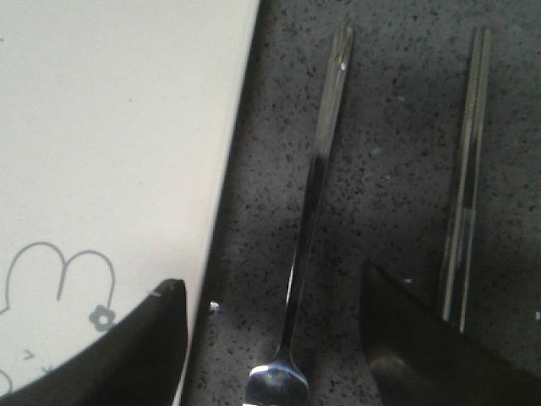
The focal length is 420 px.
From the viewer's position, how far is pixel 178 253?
0.581 feet

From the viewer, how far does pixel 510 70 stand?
0.571 feet

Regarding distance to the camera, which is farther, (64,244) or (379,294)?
(64,244)

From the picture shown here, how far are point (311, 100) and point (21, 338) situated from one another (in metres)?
0.161

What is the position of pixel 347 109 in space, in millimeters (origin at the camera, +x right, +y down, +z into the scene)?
(34, -36, 177)

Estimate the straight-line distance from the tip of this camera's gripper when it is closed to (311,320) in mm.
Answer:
64

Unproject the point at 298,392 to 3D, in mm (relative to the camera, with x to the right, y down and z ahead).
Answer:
(13, 82, 173)

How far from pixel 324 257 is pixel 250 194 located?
0.135ft

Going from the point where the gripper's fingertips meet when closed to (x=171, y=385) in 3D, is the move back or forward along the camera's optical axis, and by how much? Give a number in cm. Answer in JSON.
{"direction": "back", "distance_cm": 1.8}

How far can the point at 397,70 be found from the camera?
6.96 inches

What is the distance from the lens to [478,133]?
17.1cm

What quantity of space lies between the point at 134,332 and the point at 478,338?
0.474 ft

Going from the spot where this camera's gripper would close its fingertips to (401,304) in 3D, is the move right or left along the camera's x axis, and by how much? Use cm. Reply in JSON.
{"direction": "right", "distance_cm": 2.7}

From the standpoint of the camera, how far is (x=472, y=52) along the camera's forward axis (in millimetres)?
173

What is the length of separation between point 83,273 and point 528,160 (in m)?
0.192

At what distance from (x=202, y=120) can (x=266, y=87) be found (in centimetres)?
3.1

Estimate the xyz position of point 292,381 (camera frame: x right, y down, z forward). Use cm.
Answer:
(1.0, 7.8, 17.4)

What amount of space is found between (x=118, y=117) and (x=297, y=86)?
0.079 metres

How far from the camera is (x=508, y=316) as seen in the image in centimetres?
17.0

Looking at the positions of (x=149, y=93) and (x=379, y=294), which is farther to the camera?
(x=149, y=93)

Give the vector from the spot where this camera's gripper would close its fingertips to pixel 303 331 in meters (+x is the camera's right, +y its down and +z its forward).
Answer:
(0.012, 0.026, 0.058)

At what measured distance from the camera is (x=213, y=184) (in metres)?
0.174

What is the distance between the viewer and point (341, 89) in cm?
17.7

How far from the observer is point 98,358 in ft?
0.248

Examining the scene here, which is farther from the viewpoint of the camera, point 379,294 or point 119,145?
point 119,145
